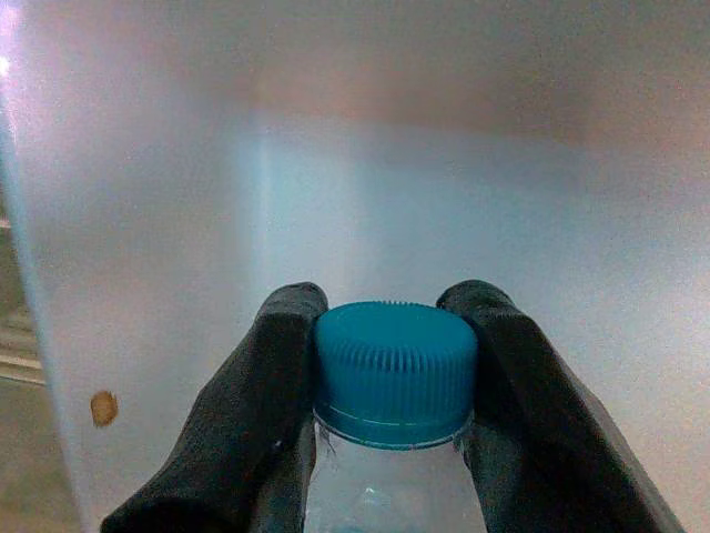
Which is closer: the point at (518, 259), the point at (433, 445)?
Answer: the point at (433, 445)
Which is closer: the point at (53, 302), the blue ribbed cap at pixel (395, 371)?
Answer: the blue ribbed cap at pixel (395, 371)
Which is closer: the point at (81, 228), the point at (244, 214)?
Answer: the point at (81, 228)
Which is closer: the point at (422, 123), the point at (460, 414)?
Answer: the point at (460, 414)
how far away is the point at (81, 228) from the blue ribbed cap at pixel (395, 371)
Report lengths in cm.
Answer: 10.5 cm
